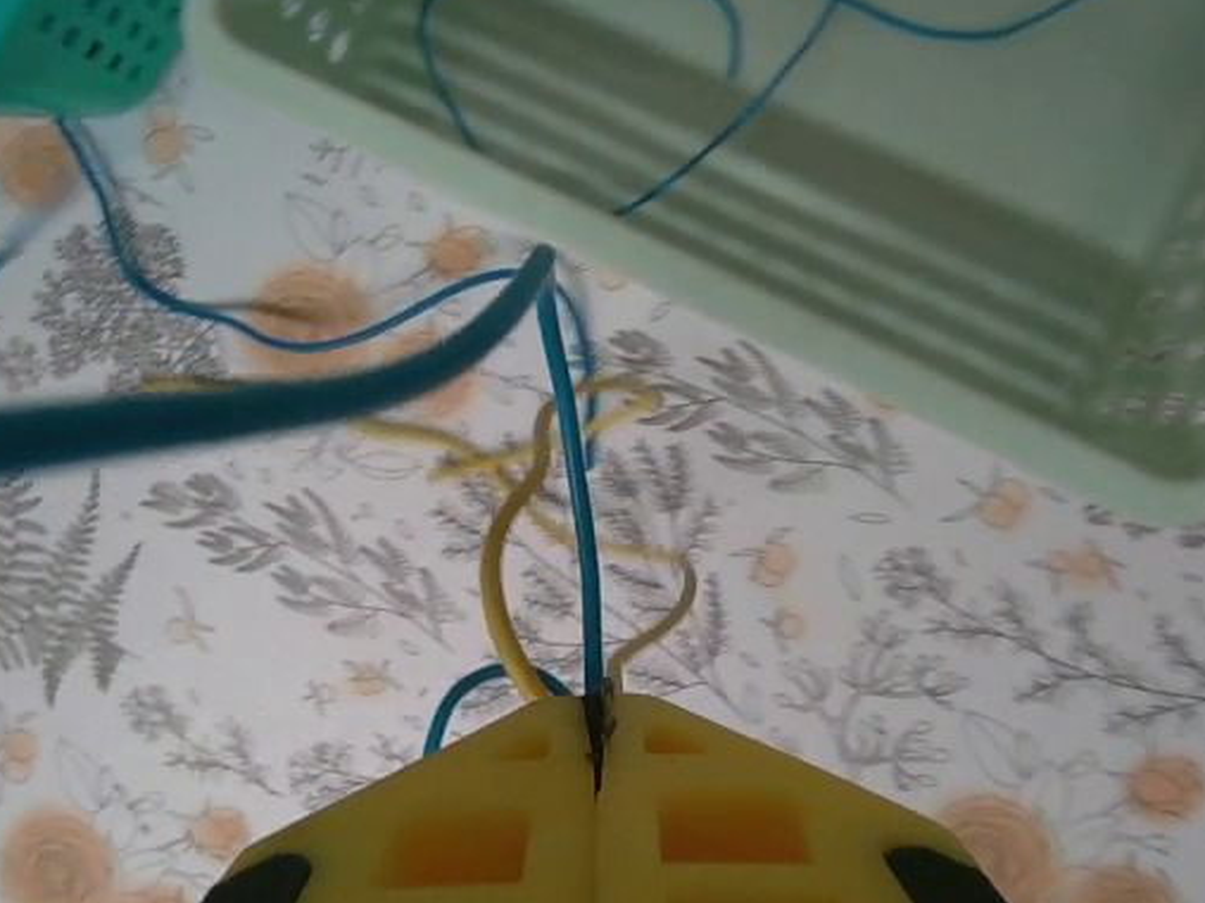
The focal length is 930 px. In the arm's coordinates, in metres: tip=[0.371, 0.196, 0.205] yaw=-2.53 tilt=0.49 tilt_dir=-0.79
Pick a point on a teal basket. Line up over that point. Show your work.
Teal basket: at (34, 1)
Spot straight below the gripper: (644, 537)
Offset right in the image ≈ -0.124 m
Offset up in the image ≈ 0.125 m
Image right, in the arm's axes = (cos(yaw), sin(yaw)) = (cos(-2.53), sin(-2.53)) = (-0.819, -0.574)
Image up, in the arm's axes = (-sin(yaw), cos(yaw)) = (0.574, -0.819)
Move = offset right × image right + offset up × image up = -0.124 × (-0.819, -0.574) + 0.125 × (0.574, -0.819) = (0.173, -0.031) m
Goal = tip + move = (0.371, 0.196) + (0.173, -0.031) = (0.544, 0.165) m
Length of the move = √(0.173² + (-0.031)²) = 0.176 m
Lined up already (within 0.02 m)? 0.176 ≥ 0.02, so no
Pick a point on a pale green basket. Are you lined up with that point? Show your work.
Pale green basket: at (1058, 238)
Spot straight below the gripper: (644, 537)
Offset right in the image ≈ 0.122 m
Offset up in the image ≈ 0.085 m
Image right, in the arm's axes = (cos(yaw), sin(yaw)) = (cos(-2.53), sin(-2.53)) = (-0.819, -0.574)
Image up, in the arm's axes = (-sin(yaw), cos(yaw)) = (0.574, -0.819)
Move = offset right × image right + offset up × image up = 0.122 × (-0.819, -0.574) + 0.085 × (0.574, -0.819) = (-0.051, -0.140) m
Goal = tip + move = (0.371, 0.196) + (-0.051, -0.140) = (0.320, 0.056) m
Length of the move = √((-0.051)² + (-0.140)²) = 0.149 m
Lined up (within 0.02 m)? 0.149 ≥ 0.02, so no
